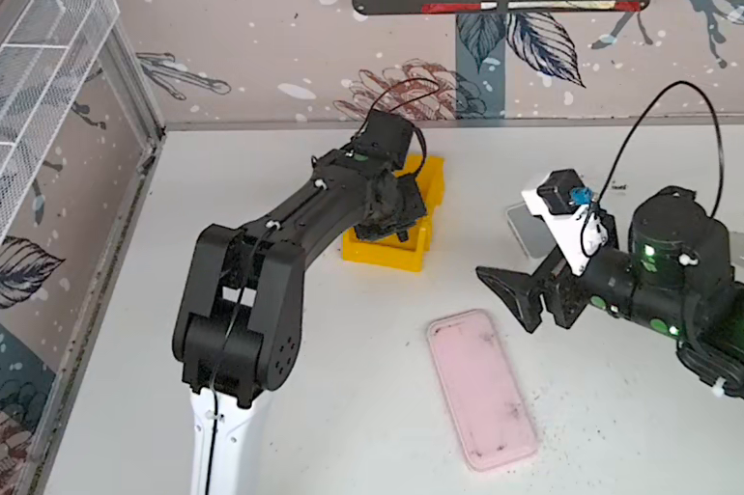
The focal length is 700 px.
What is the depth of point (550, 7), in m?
0.918
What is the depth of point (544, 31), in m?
1.154
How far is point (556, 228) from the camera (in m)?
0.616
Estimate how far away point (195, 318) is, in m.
0.594
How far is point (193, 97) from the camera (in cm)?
122.5
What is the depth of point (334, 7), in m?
1.098
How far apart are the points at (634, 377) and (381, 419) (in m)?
0.338
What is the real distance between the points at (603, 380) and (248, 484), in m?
0.483
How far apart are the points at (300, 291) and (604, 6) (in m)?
0.561
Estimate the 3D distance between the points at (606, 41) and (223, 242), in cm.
78.2
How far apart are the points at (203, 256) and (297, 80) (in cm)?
66.0
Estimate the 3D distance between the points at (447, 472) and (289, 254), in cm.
41.9
